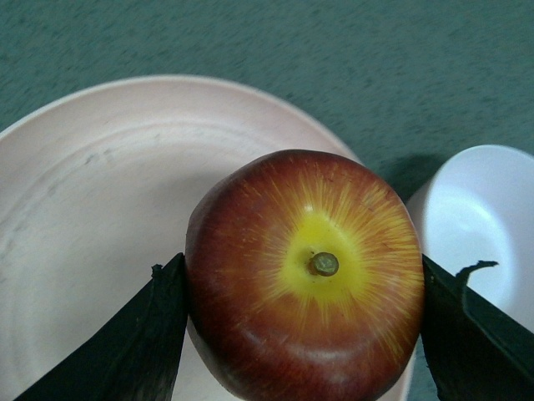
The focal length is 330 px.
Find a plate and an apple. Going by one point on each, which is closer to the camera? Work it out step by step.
Plate: pixel (108, 169), depth ≈ 17.4 cm
Apple: pixel (304, 265), depth ≈ 8.3 cm
Compare the depths: 8.3 < 17.4
Closer: apple
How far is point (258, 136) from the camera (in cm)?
19.1
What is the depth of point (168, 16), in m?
0.221
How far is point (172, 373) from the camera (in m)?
0.084
